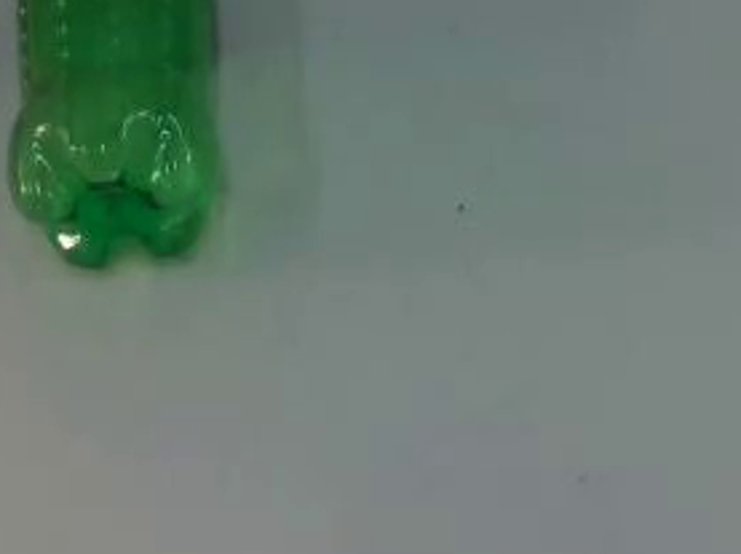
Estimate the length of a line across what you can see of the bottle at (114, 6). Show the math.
Real size ≈ 6.0 cm
Edge pixels: (20, 6), (209, 6)
Apparent size = 209 − 20 = 189 px
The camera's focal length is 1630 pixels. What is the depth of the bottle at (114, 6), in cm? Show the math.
Distance from the camera = focal length × real size ÷ apparent size = 1630 × 6.0 ÷ 189 = 51.7 cm
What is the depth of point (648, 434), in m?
0.467
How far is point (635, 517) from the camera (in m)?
0.449
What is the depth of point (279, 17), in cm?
59.4
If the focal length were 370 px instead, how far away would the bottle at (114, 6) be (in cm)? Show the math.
Distance from the camera = focal length × real size ÷ apparent size = 370 × 6.0 ÷ 189 = 11.7 cm
